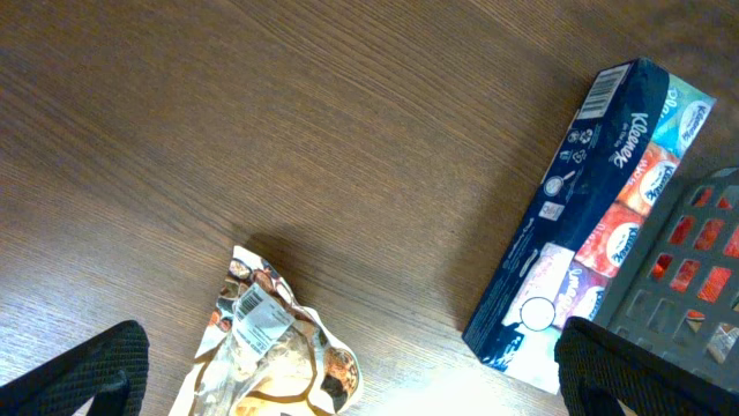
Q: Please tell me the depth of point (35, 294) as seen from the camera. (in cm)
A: about 28.6cm
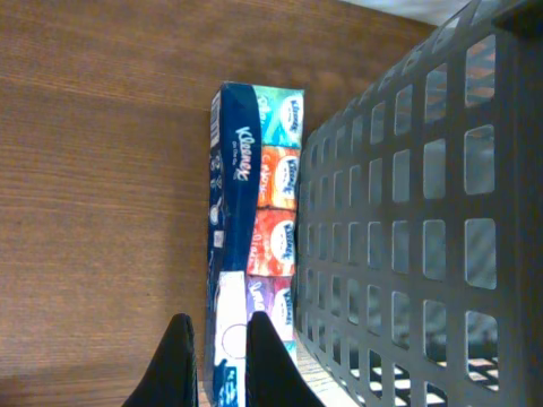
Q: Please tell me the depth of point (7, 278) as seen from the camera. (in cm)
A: about 27.9cm
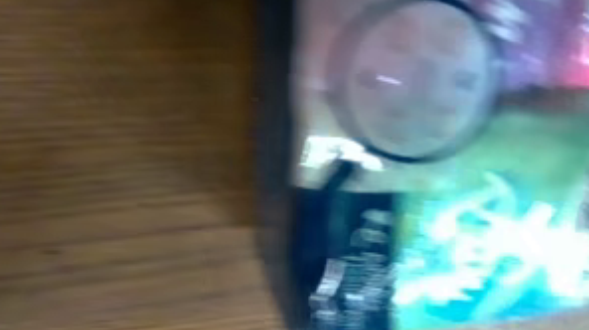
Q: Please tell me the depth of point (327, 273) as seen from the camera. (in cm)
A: about 11.7cm
